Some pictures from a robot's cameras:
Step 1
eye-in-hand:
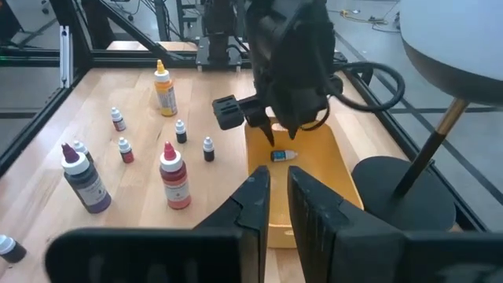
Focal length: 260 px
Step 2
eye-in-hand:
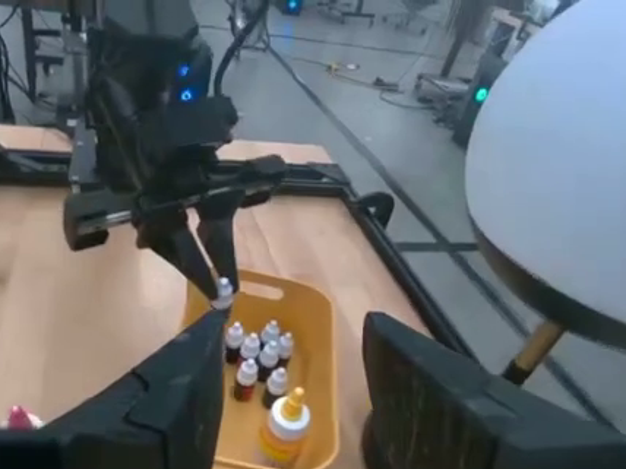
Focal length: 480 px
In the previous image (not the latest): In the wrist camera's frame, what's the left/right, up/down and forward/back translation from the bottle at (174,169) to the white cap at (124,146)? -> 11.4 centimetres to the left / 2.6 centimetres up / 10.2 centimetres forward
